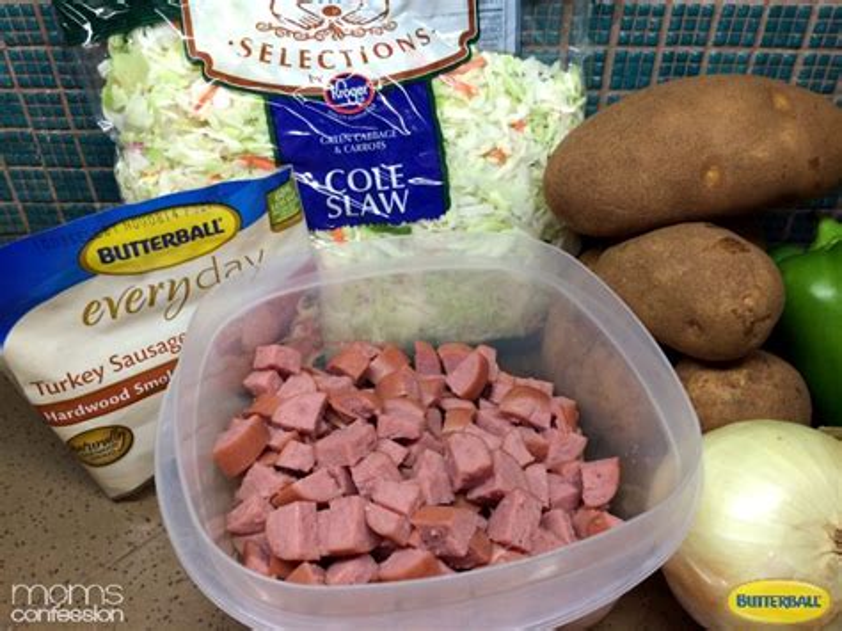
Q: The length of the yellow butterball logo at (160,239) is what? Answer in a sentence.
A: Lengthwise, the yellow butterball logo at (160,239) comes in at around 6.5 centimeters.
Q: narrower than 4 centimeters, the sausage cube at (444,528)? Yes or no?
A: yes
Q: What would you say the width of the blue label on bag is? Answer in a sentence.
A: The blue label on bag is roughly 7.8 centimeters across.
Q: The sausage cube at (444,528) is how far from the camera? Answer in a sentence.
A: In camera coordinates, the sausage cube at (444,528) has a depth of 43.5 centimeters.
